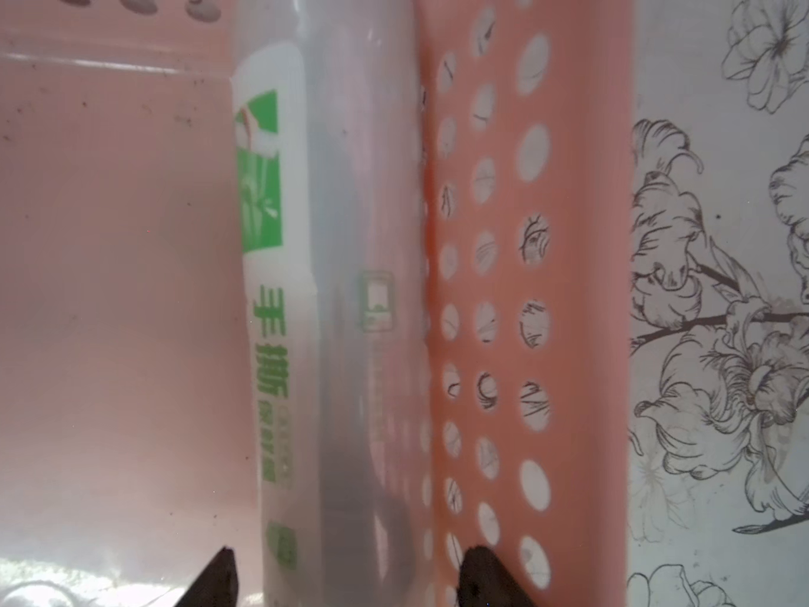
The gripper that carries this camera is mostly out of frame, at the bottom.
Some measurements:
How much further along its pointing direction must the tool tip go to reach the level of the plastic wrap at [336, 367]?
Approximately 14 mm
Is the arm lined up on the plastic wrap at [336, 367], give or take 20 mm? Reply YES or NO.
NO
